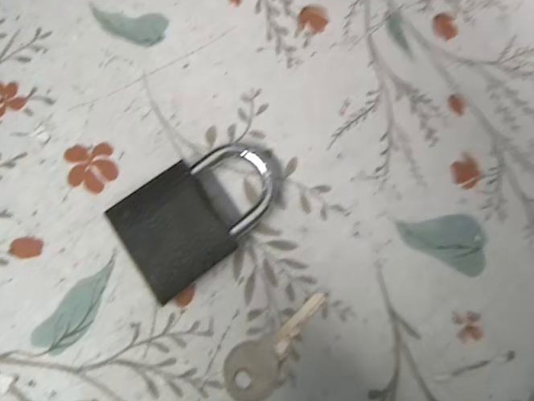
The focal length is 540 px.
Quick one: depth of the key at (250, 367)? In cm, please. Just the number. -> 16.4
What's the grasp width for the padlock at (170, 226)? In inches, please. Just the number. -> 1.2
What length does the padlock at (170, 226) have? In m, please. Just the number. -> 0.050
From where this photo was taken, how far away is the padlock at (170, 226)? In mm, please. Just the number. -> 161
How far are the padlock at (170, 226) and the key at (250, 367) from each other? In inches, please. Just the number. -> 1.8
